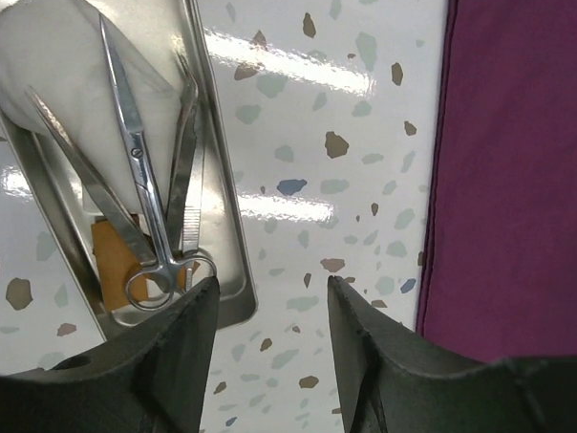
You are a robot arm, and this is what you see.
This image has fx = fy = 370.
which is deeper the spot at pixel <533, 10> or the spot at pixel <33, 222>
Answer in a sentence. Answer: The spot at pixel <533, 10> is the more distant one.
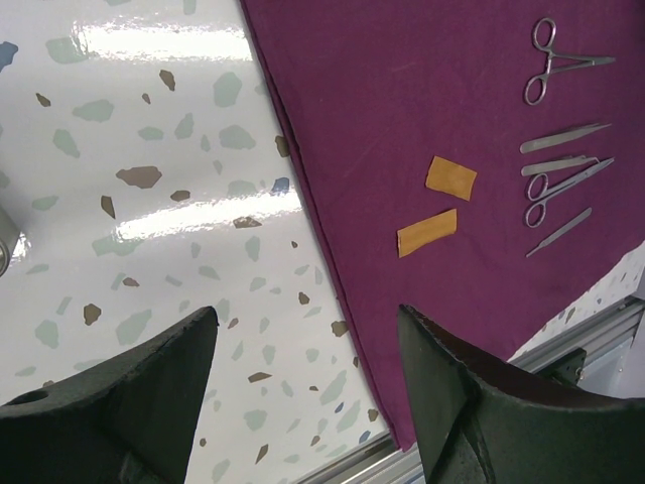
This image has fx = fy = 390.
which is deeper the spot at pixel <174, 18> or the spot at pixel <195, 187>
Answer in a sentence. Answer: The spot at pixel <195, 187> is the more distant one.
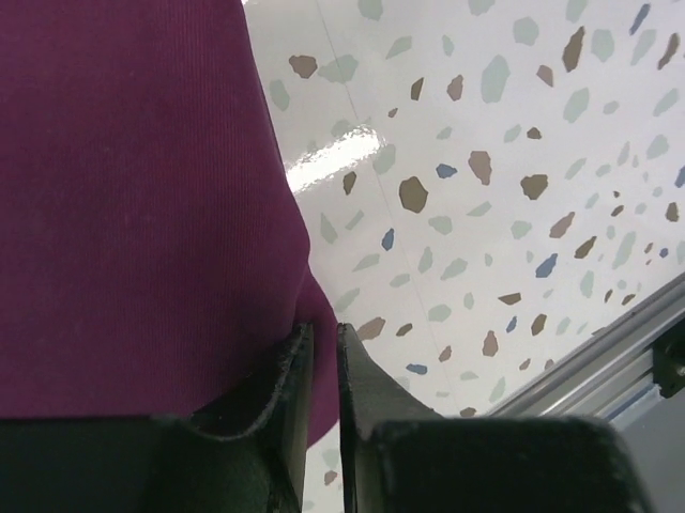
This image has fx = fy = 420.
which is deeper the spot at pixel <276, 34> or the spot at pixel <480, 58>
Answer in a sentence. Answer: The spot at pixel <480, 58> is the more distant one.
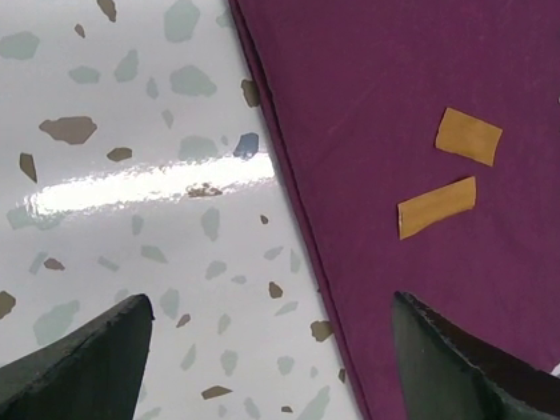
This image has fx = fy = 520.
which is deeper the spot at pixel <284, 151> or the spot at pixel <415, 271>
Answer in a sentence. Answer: The spot at pixel <415, 271> is the more distant one.
